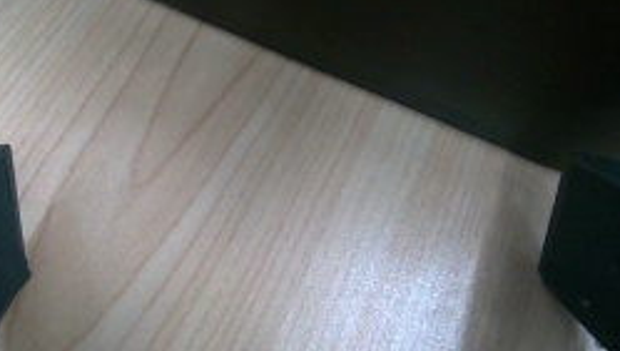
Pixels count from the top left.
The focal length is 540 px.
Point (568, 18) and point (314, 125): which of them is farther from the lens?
=> point (314, 125)
point (300, 334) further than 0.2 m from cam
True or false?
=> false
Range to point (337, 73) (meters)?
=> 0.111
Find the depth of point (217, 65). Give it in meters.
=> 0.111
Tell me if point (563, 187) is farther away than point (8, 11). True or false?
=> false
